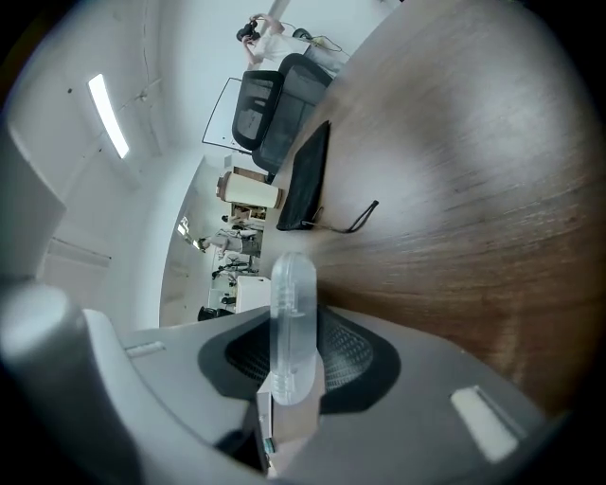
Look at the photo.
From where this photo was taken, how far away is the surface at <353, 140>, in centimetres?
14.3 centimetres
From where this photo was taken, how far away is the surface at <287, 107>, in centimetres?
43.5 centimetres
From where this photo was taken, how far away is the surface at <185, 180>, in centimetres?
229.7 centimetres
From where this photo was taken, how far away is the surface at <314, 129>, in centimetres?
26.4 centimetres
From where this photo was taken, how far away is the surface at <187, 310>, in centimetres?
396.2 centimetres
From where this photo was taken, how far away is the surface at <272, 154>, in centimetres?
57.8 centimetres
